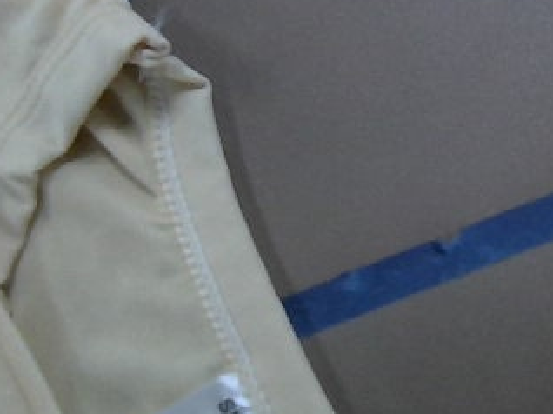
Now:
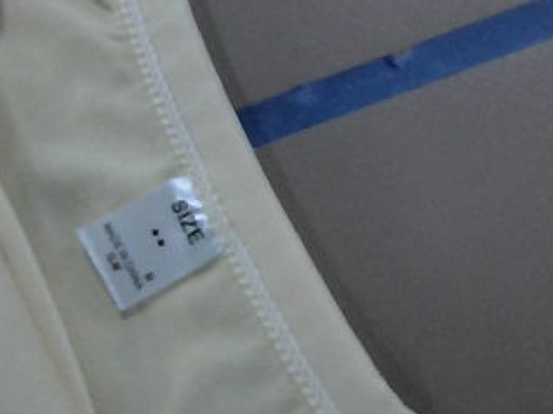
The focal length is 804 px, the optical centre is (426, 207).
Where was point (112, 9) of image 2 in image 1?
[156, 195]
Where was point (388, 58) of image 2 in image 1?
[436, 243]
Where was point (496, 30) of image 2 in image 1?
[546, 213]
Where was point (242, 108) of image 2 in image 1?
[288, 297]
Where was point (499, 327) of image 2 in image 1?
out of view
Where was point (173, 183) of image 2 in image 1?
[220, 380]
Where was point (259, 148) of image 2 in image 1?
[306, 340]
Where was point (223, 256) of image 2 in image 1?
out of view
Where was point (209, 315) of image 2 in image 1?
out of view
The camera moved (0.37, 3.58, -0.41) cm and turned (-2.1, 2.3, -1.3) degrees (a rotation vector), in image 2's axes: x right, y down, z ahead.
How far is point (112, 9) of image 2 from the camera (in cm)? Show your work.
In image 1: (156, 195)
Lens distortion: small
Without the rotation = (156, 195) rotated by (2.1, -2.3, 1.3) degrees = (120, 159)
Disparity in y = 159 − 9 = 150 px
Pixels from centre = 159 − 207 = -48 px
Depth = (focal length × move down − pixels from centre × move ahead) / disparity = (804 × 3.58 − (-48) × (-0.41)) / 150 = (2878.32 − 19.68) / 150 = 2858.64 / 150 = 19.1 cm
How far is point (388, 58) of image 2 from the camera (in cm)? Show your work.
In image 1: (436, 243)
Lens distortion: small
Without the rotation = (436, 243) rotated by (2.1, -2.3, 1.3) degrees = (403, 213)
Disparity in y = 213 − 58 = 155 px
Pixels from centre = 213 − 207 = 6 px
Depth = (focal length × move down − pixels from centre × move ahead) / disparity = (804 × 3.58 − 6 × (-0.41)) / 155 = (2878.32 − (-2.46)) / 155 = 2880.78 / 155 = 18.6 cm
